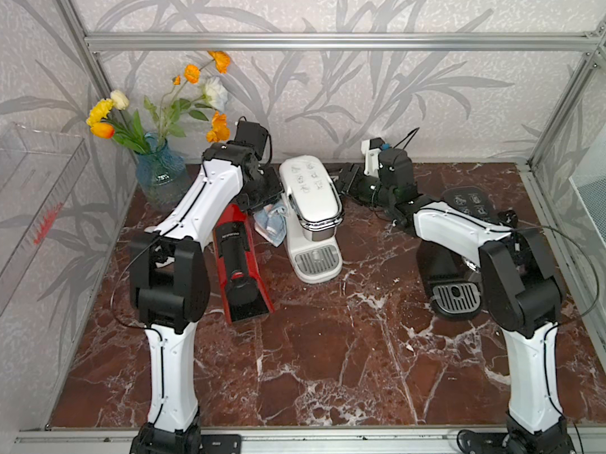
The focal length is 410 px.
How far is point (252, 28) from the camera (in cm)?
96.1
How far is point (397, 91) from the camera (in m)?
1.101
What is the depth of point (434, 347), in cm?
88.4
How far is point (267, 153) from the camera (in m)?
1.263
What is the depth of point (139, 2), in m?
0.916
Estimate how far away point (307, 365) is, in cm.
86.1
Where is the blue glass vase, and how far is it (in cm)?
(155, 169), 105.1 cm
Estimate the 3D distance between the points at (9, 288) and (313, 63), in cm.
77.1
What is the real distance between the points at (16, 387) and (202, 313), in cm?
48.5
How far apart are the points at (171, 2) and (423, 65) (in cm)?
61.1
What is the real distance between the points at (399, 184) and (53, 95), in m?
0.757
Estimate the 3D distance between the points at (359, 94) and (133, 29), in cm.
56.6
